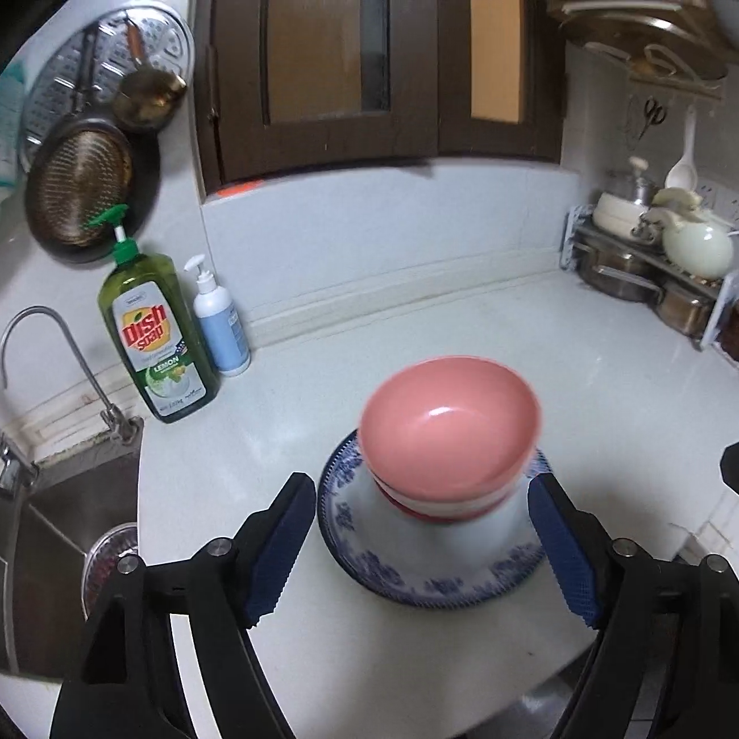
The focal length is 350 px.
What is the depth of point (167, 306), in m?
0.320
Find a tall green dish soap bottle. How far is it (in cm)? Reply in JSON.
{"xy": [156, 337], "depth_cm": 32.3}
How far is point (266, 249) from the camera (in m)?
0.453
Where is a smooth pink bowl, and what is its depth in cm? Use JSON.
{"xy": [449, 430], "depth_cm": 28.3}
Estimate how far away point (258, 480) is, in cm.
34.0
